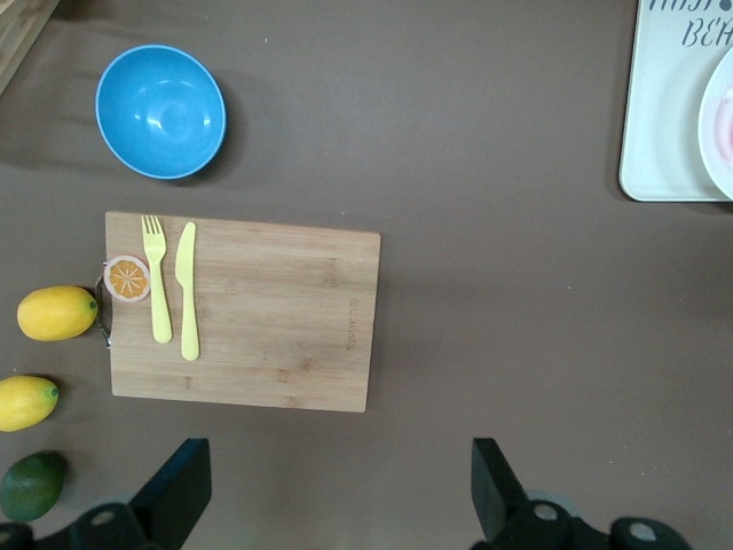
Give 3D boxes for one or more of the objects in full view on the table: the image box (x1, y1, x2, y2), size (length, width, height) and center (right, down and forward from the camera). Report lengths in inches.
blue bowl: [96, 45, 226, 179]; [5.2, 4.9, 2.1]; [-8.7, -7.0, 19.6] in
yellow lemon: [17, 285, 97, 341]; [3.0, 2.3, 2.3]; [-14.3, 1.6, 21.0] in

